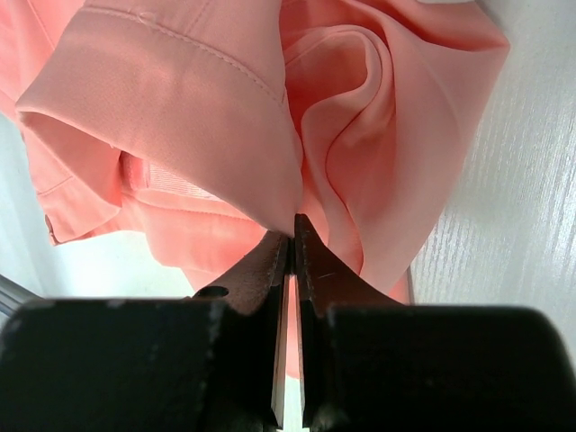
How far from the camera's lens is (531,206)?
0.461ft

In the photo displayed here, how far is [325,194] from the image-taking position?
17.3cm

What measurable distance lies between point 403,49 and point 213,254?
152 millimetres

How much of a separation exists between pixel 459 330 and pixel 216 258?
195 mm

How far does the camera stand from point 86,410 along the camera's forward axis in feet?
0.10

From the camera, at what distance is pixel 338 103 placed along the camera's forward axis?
0.513 feet

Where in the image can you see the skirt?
[180,117]

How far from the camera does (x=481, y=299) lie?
0.16 metres

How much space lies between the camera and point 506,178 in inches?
5.58

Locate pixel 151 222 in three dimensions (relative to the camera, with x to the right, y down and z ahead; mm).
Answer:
(-92, 6, 230)

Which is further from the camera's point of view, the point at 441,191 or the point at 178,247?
the point at 178,247

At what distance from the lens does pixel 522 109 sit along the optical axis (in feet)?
0.43

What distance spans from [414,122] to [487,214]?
5.1cm

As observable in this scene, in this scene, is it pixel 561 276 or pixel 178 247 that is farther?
pixel 178 247

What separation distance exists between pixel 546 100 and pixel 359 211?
0.278ft

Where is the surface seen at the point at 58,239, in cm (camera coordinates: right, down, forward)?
(-18.0, 2.1, 26.6)

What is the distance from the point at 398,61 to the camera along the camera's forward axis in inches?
5.46

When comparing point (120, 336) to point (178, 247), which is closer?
point (120, 336)
